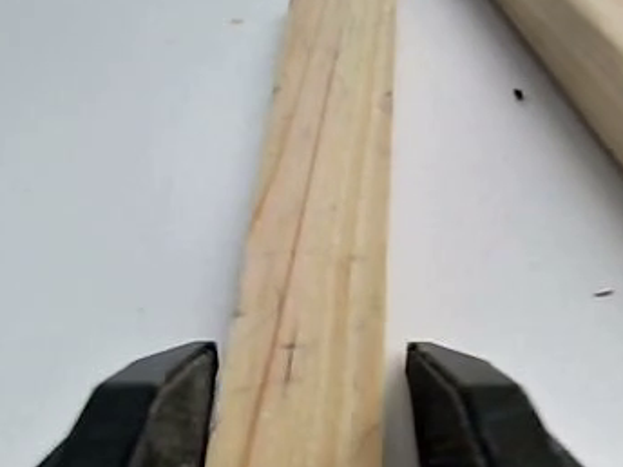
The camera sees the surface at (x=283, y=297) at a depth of 98 millimetres.
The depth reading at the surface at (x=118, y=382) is 69 millimetres.
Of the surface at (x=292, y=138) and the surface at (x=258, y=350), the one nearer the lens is the surface at (x=258, y=350).
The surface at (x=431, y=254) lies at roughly 116 millimetres from the camera.
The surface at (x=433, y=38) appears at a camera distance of 152 millimetres.
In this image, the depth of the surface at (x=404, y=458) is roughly 94 millimetres.
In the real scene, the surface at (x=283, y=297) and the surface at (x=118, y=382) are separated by 36 millimetres, point to point.
